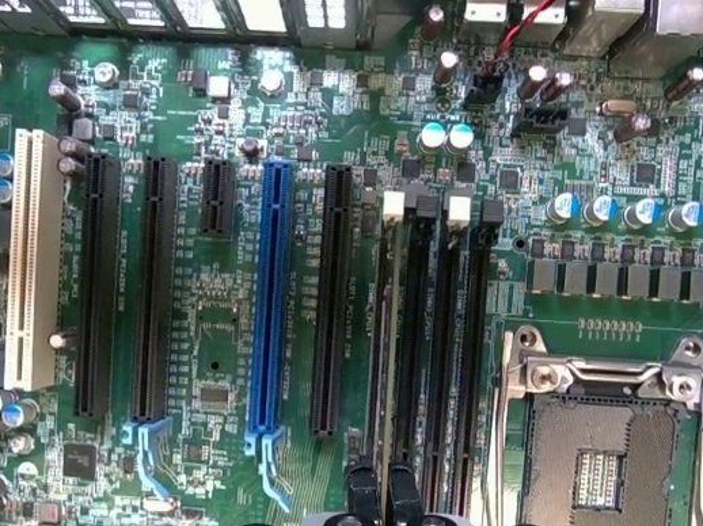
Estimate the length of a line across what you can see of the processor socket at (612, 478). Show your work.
Actual size ~ 4.8 cm
Opposite edges: (526, 469), (665, 484)
Size in the image = sqrt((665 - 526)**2 + (484 - 469)**2) = 140 px
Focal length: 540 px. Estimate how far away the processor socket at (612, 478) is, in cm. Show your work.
Depth = focal length * actual size / size in the image = 540 * 4.8 / 140 = 18.5 cm
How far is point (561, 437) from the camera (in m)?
0.183
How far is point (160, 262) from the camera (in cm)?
18.2
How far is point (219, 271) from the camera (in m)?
0.188
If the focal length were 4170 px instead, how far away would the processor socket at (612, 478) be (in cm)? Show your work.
Depth = focal length * actual size / size in the image = 4170 * 4.8 / 140 = 143.0 cm
